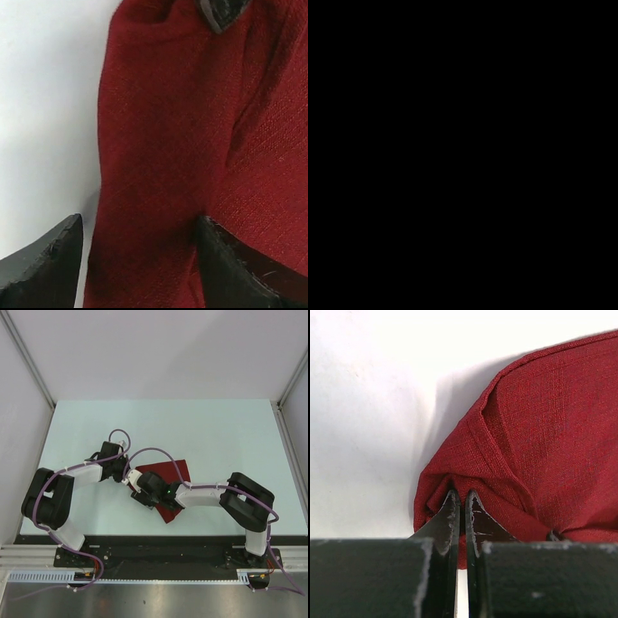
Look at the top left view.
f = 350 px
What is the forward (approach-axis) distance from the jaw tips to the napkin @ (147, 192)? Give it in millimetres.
7
